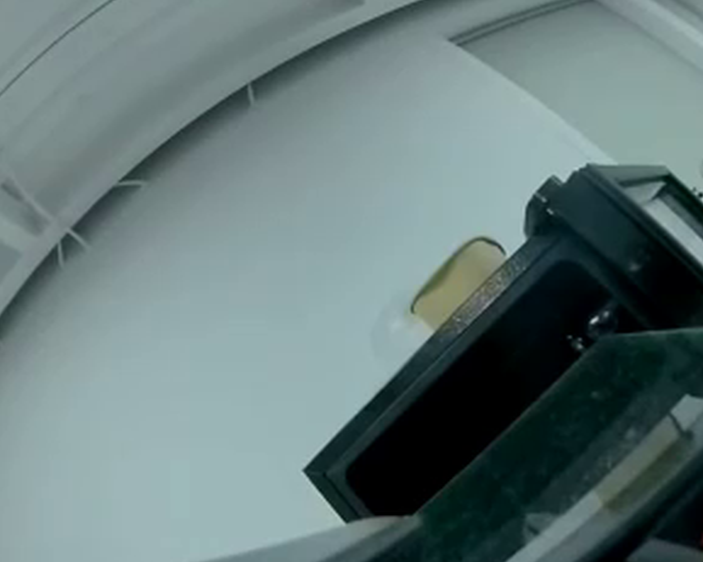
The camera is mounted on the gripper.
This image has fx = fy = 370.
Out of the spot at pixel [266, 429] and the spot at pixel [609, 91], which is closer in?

The spot at pixel [266, 429]

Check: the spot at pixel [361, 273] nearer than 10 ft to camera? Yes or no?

Yes

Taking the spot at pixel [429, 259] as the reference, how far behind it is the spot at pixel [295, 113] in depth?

1.6 ft

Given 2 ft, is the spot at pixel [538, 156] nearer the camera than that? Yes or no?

No

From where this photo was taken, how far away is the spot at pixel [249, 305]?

4.3 ft

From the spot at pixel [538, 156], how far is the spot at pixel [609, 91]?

3.1 ft

